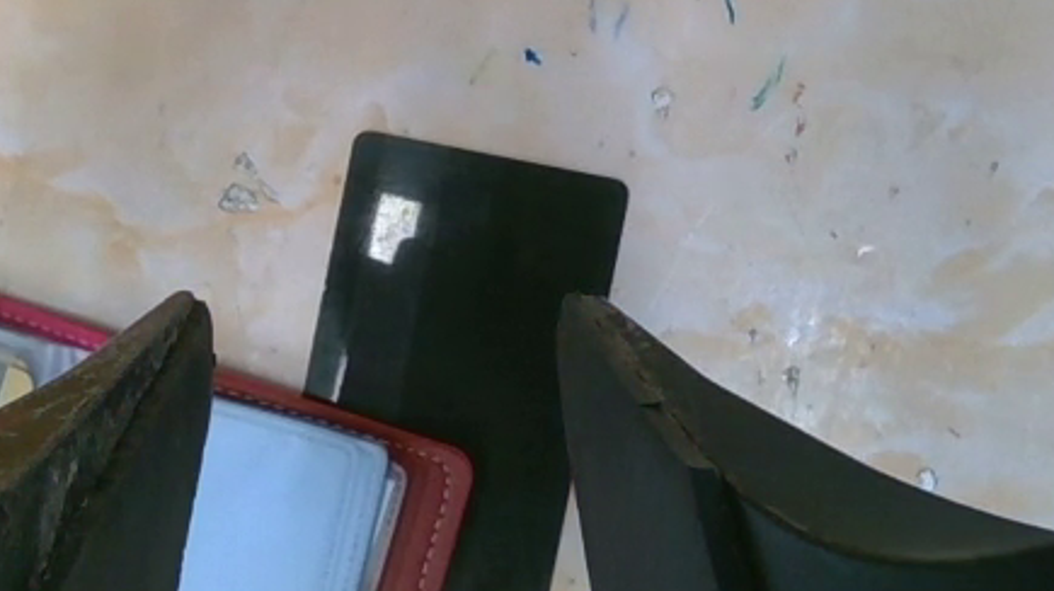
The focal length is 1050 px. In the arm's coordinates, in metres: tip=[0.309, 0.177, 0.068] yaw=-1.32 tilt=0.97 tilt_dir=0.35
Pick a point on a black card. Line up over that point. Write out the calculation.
Black card: pixel (478, 233)
Spot straight below the gripper: (434, 302)
Error right in the image ≈ 0.008 m
Error up in the image ≈ 0.014 m
Image right, in the arm's axes = (cos(yaw), sin(yaw)) = (cos(-1.32), sin(-1.32)) = (0.248, -0.969)
Image up, in the arm's axes = (-sin(yaw), cos(yaw)) = (0.969, 0.248)
Move = error right × image right + error up × image up = 0.008 × (0.248, -0.969) + 0.014 × (0.969, 0.248) = (0.016, -0.004) m
New position = tip + move = (0.309, 0.177) + (0.016, -0.004) = (0.325, 0.173) m
Distance to move = √(0.016² + (-0.004)²) = 0.016 m
Lined up before the move (within 0.02 m)? 0.016 < 0.02, so yes
